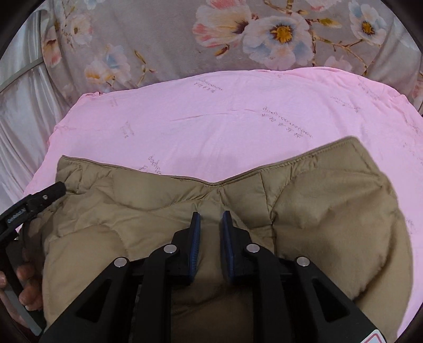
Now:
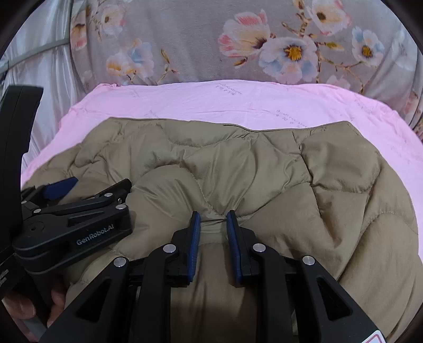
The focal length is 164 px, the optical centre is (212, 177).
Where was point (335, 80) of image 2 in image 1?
[334, 62]
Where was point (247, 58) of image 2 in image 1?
[229, 46]
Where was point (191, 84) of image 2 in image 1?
[170, 83]
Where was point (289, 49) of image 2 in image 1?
[276, 30]
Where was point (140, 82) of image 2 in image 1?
[121, 87]
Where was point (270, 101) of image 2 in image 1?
[256, 96]
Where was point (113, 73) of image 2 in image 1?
[93, 82]
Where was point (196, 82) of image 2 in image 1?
[175, 79]
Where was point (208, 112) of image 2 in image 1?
[182, 120]
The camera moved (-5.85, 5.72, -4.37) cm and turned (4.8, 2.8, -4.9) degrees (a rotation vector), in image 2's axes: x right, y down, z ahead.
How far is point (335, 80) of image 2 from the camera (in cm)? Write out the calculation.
Match in image 1: (334, 62)
Lens distortion: too large to triangulate
Estimated depth ≈ 40.0 cm
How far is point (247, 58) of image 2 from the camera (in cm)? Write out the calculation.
Match in image 1: (229, 46)
Lens distortion: too large to triangulate
Estimated depth ≈ 45.1 cm
